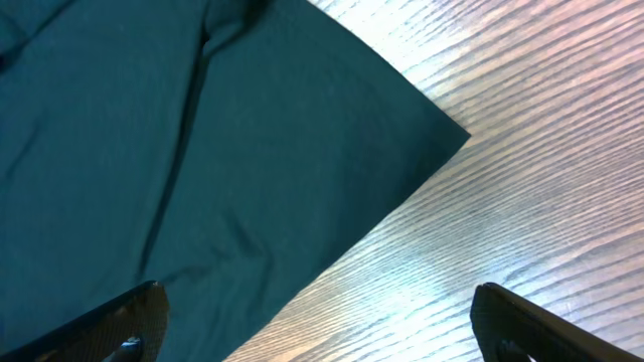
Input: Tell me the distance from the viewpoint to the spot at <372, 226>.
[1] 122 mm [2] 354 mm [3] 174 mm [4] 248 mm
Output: 4
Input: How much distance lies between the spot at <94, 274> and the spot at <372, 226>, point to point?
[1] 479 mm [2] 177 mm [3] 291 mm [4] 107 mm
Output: 3
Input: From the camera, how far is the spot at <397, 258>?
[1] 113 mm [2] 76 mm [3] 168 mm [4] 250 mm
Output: 4
